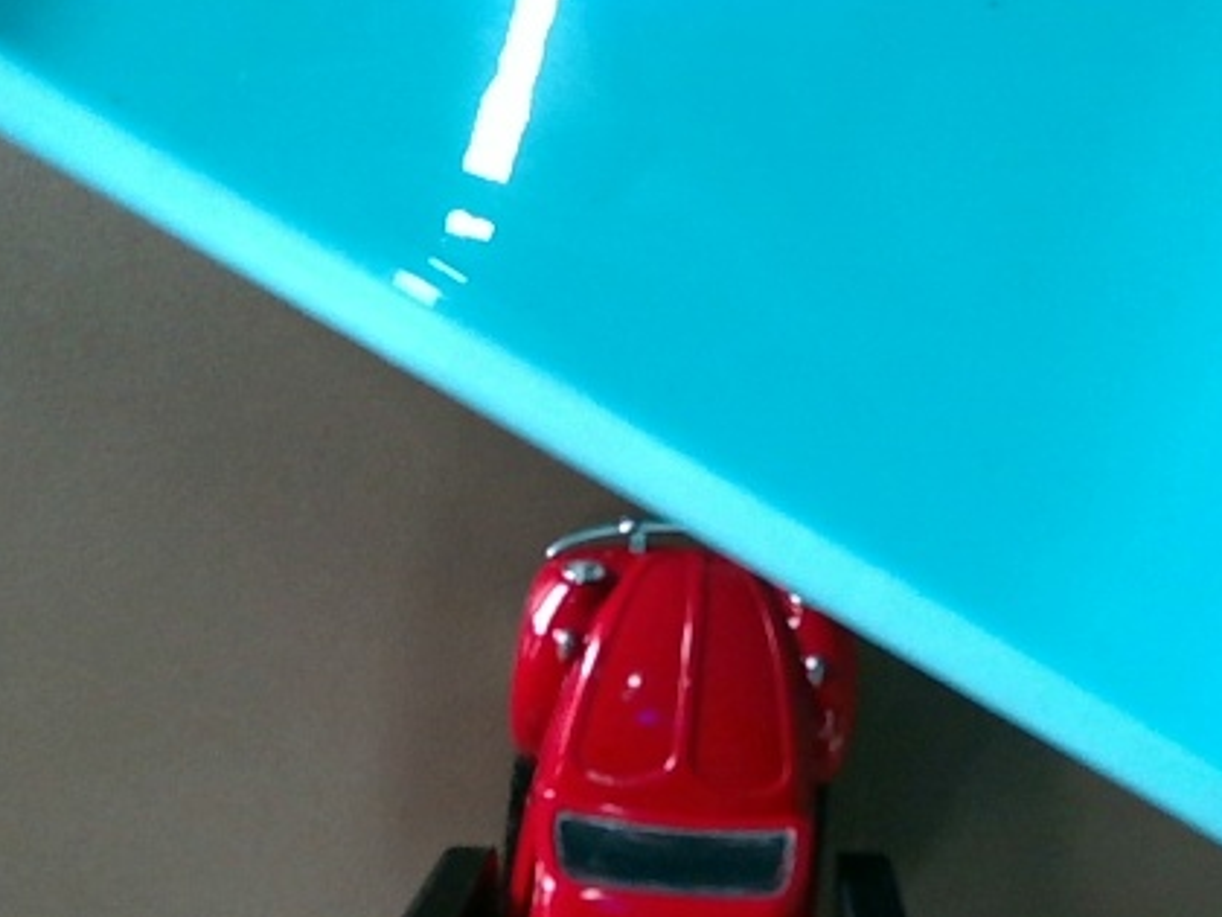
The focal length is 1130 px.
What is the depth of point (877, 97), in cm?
16.8
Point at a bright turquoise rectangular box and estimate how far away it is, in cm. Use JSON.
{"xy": [1083, 225], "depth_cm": 17.0}
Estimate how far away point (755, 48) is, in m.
0.17
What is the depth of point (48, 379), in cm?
15.6
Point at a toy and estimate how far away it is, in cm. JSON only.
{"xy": [685, 697], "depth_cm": 13.6}
